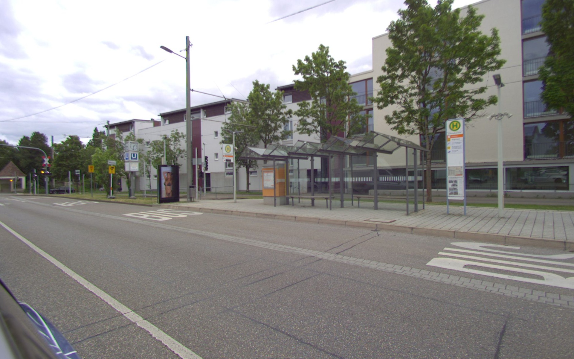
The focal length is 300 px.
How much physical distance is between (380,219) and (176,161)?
3399 cm

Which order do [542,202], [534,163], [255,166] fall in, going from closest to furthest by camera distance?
[542,202] < [534,163] < [255,166]

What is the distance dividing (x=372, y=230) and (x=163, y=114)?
40.5 m

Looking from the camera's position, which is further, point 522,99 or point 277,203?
point 522,99

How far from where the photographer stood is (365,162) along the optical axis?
98.2 feet

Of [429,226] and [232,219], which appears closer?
[429,226]

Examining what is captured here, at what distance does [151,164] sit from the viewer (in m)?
45.4

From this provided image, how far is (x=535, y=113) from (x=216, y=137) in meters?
30.9

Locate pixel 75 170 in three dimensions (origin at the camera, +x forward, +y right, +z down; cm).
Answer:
(5520, -3825, -148)

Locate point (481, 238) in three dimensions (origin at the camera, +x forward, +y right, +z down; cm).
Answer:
(684, 457, 135)

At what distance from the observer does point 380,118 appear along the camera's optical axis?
26.0m

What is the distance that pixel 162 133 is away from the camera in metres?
43.0

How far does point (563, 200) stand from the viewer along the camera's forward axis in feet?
53.6

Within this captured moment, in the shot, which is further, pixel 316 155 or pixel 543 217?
pixel 316 155

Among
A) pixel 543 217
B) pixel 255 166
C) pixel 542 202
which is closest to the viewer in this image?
pixel 543 217

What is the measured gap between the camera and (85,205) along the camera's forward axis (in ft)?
69.7

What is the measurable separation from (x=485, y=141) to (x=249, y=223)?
62.8 ft

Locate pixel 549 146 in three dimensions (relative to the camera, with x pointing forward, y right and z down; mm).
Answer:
(20869, 18677, -2182)

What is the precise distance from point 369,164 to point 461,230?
66.6ft

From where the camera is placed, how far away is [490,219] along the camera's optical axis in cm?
869

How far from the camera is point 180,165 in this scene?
134ft

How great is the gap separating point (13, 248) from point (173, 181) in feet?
40.4

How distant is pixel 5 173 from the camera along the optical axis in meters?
59.1
